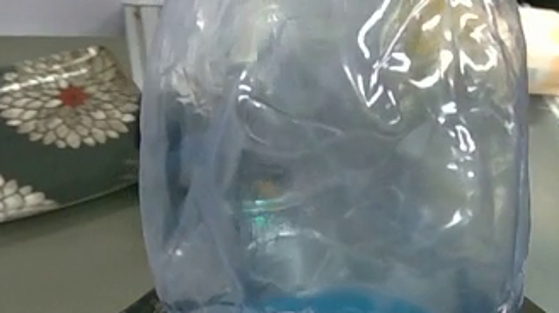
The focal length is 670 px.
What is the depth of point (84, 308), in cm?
53.8
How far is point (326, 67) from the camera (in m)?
0.080
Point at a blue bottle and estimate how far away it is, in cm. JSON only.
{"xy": [336, 91], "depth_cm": 8.0}
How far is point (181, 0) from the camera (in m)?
0.088
